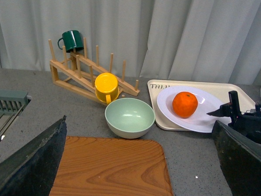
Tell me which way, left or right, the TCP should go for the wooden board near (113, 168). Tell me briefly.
Going by the photo, left.

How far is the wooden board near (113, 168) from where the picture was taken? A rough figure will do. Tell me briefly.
Somewhere near 39 centimetres.

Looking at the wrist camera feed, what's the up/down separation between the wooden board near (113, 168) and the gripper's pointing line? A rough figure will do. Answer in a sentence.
I'd say 27 centimetres down.

